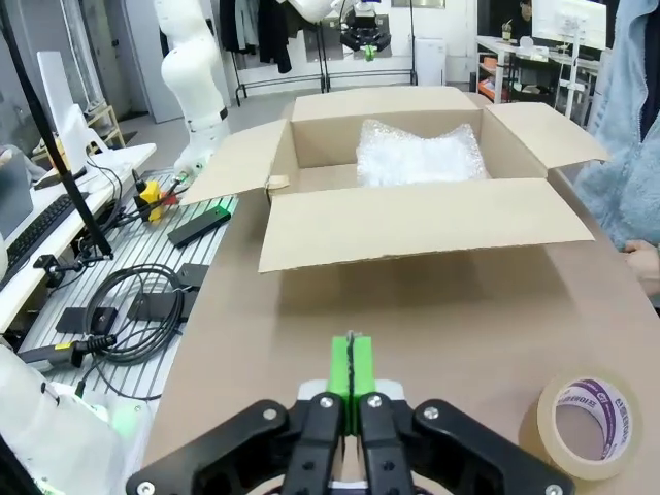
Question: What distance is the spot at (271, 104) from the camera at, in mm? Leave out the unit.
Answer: 3773

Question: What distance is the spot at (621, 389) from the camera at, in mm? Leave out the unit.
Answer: 235

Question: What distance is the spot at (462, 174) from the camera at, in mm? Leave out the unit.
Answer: 483

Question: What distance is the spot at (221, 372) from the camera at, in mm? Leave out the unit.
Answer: 362

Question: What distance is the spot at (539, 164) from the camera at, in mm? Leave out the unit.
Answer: 417

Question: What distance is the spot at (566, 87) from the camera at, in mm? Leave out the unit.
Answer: 2407

